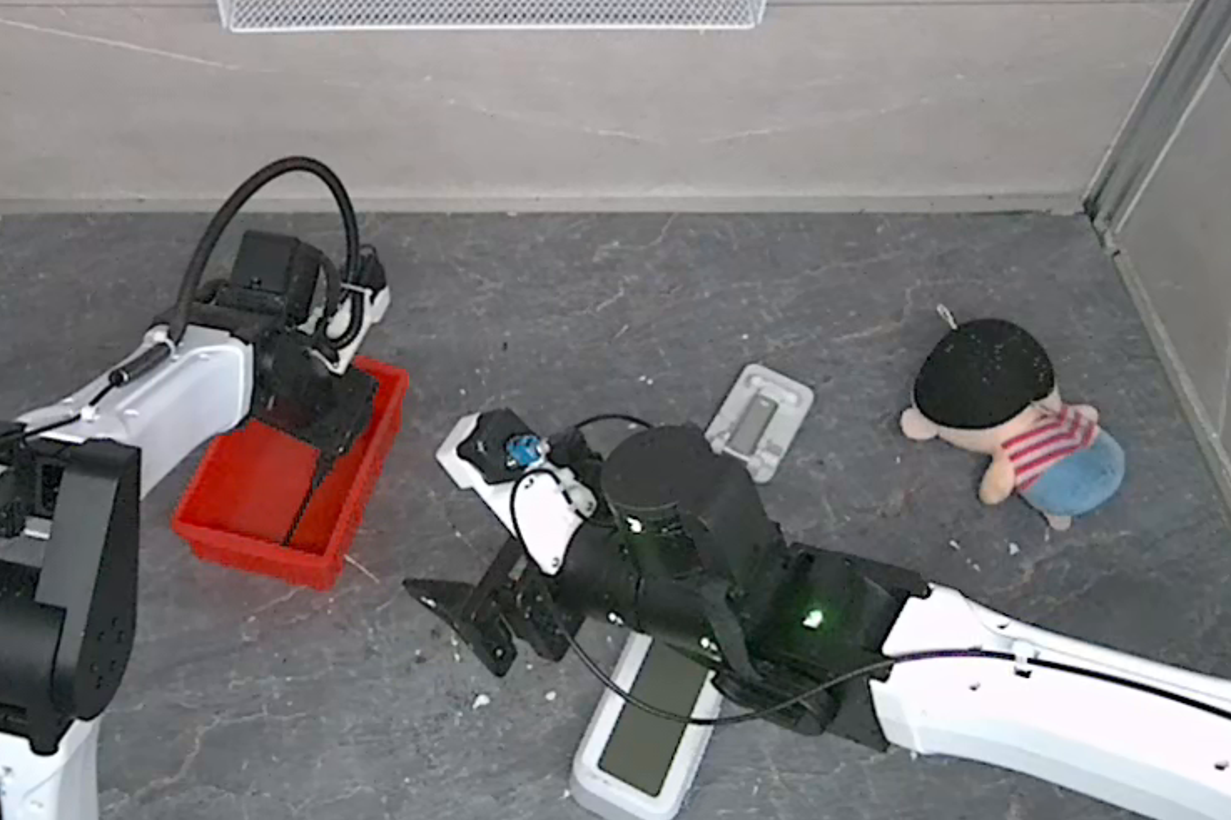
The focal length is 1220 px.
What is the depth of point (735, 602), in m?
0.587
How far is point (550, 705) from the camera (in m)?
0.905
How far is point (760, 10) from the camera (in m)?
0.959
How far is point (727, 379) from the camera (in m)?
1.088
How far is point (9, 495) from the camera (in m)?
0.584
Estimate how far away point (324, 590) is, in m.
0.962
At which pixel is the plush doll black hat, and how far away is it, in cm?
(982, 368), 100.0 cm
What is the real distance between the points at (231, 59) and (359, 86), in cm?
12.3
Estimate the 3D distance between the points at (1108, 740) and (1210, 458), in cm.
75.3
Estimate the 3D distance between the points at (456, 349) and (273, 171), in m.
0.347
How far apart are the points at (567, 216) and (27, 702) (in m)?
0.801
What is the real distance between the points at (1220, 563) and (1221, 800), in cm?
61.7
